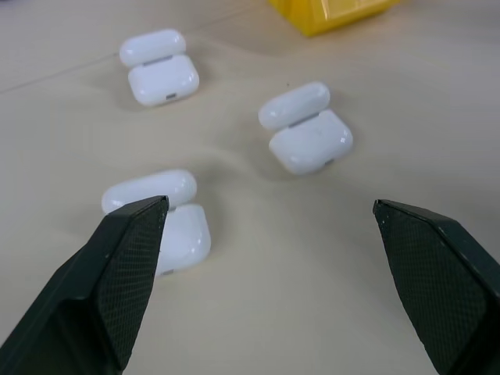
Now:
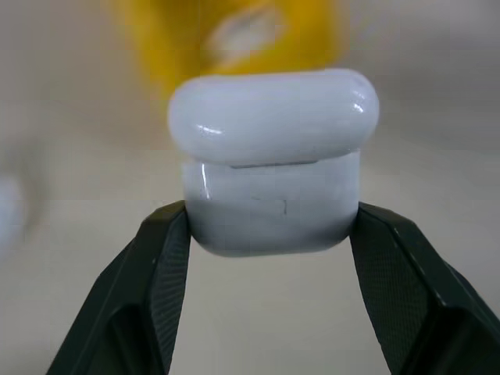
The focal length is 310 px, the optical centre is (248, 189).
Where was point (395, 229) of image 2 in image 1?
on the gripper
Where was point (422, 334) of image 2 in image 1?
on the gripper
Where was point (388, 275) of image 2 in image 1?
on the gripper
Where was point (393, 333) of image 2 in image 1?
on the gripper
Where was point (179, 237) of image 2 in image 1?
on the gripper
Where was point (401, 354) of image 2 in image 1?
on the gripper
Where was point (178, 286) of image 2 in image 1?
on the gripper
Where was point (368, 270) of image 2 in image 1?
on the gripper
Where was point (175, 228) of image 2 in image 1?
on the gripper
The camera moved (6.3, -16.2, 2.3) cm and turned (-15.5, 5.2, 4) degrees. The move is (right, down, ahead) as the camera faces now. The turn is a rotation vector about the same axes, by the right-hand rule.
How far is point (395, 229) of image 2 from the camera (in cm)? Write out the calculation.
Same point in image 1: it moves with the camera, so can't triangulate
Depth by eye ≈ 7.1 cm
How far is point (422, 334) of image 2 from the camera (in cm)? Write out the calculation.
Same point in image 1: it moves with the camera, so can't triangulate
Depth by eye ≈ 6.0 cm
